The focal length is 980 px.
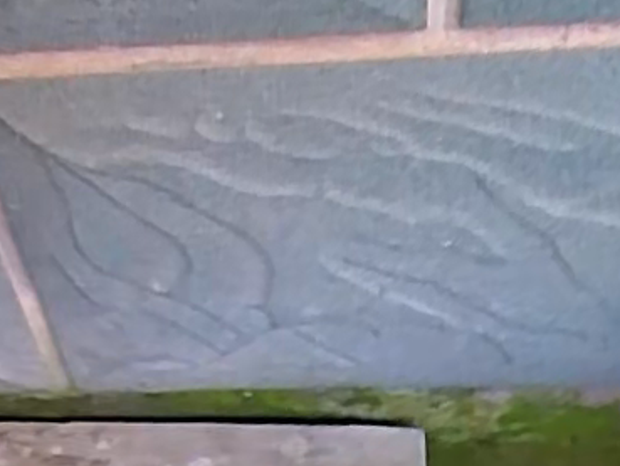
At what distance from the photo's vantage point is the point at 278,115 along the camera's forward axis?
400 mm

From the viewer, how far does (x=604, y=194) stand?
1.369ft

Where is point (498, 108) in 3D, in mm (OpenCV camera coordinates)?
(74, -48, 393)

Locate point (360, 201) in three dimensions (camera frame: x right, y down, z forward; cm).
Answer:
(2.1, -1.3, 42.6)

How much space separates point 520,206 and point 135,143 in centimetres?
16.5

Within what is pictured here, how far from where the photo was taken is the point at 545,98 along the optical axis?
0.39m

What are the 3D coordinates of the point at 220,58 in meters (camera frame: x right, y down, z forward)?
(-0.035, -0.068, 0.391)

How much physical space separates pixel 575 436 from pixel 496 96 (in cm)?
23.6

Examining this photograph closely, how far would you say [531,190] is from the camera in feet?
1.37

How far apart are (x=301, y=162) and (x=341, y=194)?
0.078 ft

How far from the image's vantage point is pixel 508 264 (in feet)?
1.47

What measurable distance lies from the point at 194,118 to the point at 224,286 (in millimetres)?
97

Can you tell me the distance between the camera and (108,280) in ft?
1.54

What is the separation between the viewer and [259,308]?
476mm

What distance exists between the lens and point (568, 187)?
1.365 ft

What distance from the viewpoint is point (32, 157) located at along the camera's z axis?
0.42 meters
